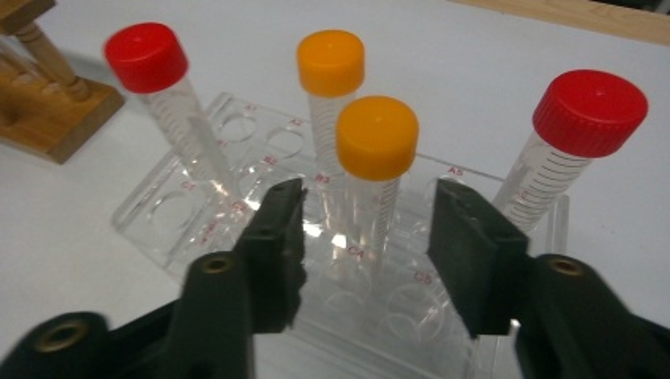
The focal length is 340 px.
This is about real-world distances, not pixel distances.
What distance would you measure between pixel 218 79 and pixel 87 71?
0.12m

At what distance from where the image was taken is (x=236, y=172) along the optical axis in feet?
0.46

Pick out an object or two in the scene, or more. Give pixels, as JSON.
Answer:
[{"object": "clear plastic rack", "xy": [169, 213]}]

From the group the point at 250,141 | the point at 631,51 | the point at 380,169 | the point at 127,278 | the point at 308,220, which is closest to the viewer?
the point at 380,169

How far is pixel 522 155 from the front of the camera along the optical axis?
0.10m

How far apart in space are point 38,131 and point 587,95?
302 millimetres

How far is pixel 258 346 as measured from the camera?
168 mm

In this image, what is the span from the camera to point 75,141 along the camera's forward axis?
238 mm

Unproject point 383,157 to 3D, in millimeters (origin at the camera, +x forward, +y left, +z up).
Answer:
(81, -11, 7)

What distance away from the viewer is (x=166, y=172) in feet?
0.45

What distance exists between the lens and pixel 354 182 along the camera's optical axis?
0.09m

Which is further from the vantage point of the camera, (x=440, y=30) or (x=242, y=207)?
(x=440, y=30)

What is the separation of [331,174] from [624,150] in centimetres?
21.8

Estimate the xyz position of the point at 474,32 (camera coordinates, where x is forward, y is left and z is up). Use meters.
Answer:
(0.308, -0.126, 0.141)

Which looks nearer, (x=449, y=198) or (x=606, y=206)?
(x=449, y=198)

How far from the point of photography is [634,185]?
213mm

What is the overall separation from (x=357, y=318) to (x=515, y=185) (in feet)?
0.21

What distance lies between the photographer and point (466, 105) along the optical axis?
0.844 feet
